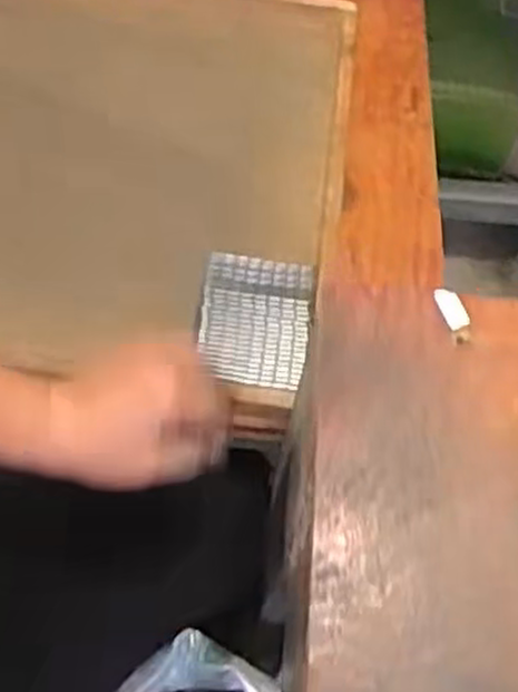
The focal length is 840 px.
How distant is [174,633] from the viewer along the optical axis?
2.158ft

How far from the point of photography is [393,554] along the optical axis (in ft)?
1.159

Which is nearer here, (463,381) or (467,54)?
(463,381)

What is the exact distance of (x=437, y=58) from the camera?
1.116 m

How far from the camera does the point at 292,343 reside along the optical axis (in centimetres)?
58.0

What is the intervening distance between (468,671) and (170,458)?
0.200 m

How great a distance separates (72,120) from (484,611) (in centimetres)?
51.6

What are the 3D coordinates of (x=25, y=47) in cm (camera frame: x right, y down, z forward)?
(-20.4, -26.0, 70.6)

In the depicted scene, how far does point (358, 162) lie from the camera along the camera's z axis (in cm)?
72.6

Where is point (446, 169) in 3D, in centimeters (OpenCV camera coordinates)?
(27.8, -26.3, 122.6)

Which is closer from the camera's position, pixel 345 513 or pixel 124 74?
pixel 345 513

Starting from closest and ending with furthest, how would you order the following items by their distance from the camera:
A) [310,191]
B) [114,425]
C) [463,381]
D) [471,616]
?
[471,616]
[463,381]
[114,425]
[310,191]

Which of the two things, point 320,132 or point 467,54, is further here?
point 467,54

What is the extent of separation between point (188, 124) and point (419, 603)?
0.466 m

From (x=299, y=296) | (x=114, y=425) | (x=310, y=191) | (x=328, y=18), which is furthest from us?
(x=328, y=18)

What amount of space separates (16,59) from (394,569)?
1.816 feet

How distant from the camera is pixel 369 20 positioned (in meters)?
0.818

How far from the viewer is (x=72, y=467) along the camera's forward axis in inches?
17.69

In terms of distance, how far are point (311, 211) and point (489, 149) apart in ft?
2.077

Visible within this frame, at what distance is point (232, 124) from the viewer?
68.9cm

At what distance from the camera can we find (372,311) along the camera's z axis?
392mm

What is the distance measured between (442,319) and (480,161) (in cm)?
87.8

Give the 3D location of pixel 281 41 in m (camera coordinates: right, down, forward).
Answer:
(0.020, -0.272, 0.725)
